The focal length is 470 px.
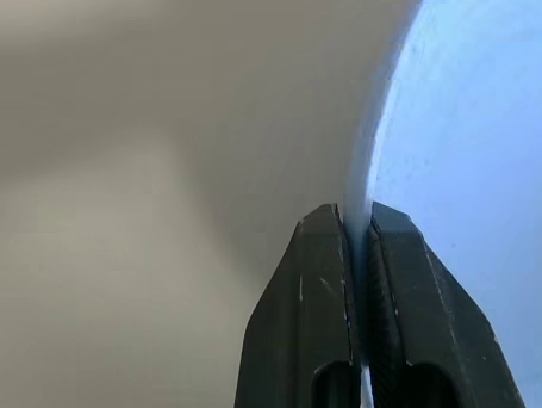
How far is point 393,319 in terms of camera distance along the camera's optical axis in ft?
0.218

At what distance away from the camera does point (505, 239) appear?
0.135 metres

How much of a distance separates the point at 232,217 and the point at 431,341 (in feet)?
0.303

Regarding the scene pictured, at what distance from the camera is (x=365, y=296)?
7.9 cm

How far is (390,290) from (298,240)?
0.018 metres

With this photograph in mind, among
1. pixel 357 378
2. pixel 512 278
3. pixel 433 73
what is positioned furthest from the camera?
pixel 512 278

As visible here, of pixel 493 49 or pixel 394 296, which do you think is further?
pixel 493 49

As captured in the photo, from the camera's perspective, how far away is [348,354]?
6.2 cm

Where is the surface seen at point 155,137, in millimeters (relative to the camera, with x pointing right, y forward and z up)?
(-34, 141, 20)

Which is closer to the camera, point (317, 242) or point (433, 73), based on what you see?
point (317, 242)

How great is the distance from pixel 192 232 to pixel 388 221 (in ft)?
0.253

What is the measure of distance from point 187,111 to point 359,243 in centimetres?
8.2

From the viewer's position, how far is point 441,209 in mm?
120

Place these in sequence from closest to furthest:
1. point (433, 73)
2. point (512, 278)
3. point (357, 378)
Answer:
point (357, 378)
point (433, 73)
point (512, 278)

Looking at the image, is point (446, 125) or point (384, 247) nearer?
point (384, 247)

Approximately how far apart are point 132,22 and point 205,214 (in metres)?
0.061

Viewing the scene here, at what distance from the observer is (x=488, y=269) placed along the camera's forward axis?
0.437ft

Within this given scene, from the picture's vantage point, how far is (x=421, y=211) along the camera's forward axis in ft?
0.384

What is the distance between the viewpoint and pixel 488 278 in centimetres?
13.4

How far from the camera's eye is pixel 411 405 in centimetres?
6.5

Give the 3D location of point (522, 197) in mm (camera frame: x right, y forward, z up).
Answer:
(76, 137, 2)

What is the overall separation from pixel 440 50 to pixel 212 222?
0.082 meters

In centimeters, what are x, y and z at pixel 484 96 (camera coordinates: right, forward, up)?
(5.9, 12.4, 3.0)
